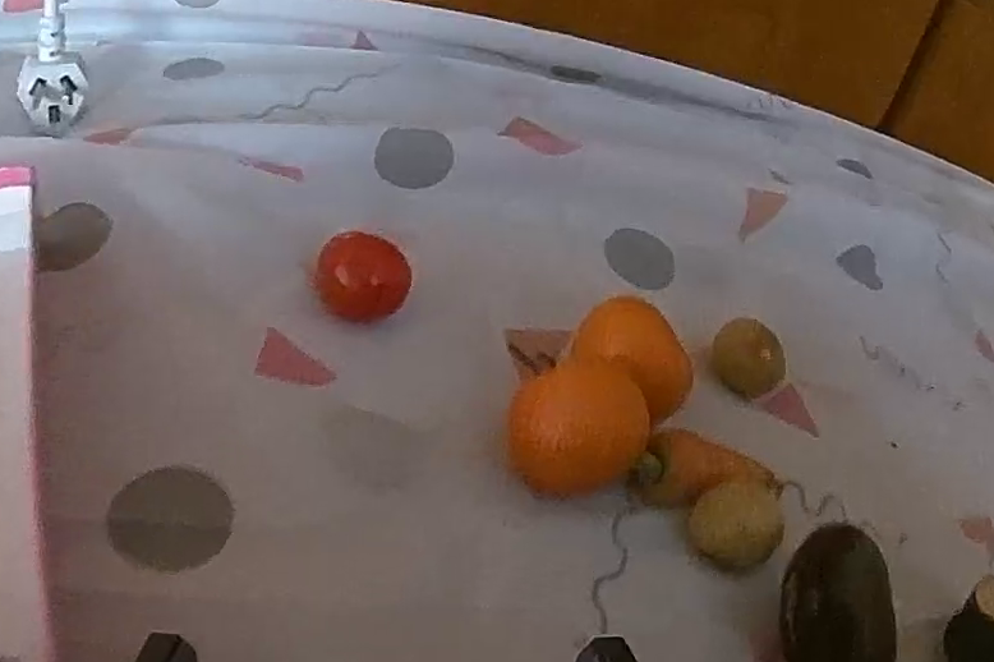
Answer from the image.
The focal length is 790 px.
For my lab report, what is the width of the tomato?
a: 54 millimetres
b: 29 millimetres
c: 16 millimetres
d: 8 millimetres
b
